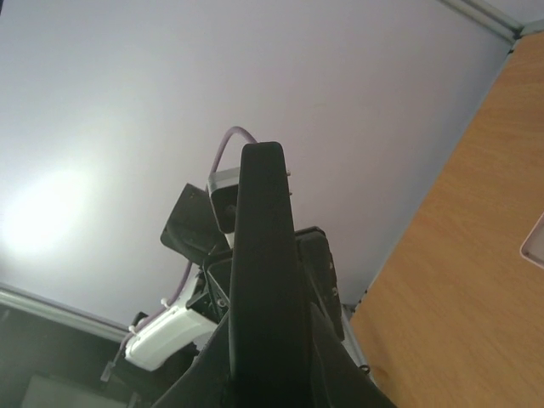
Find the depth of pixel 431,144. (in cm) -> Roughly 76.2 centimeters.
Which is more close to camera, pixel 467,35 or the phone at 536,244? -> The phone at 536,244.
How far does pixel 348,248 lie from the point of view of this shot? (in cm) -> Roughly 83.4 centimeters.
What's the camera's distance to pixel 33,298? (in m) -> Roughly 0.819 meters.
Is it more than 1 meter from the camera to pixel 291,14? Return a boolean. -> False
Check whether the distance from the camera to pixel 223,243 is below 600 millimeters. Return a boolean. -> True
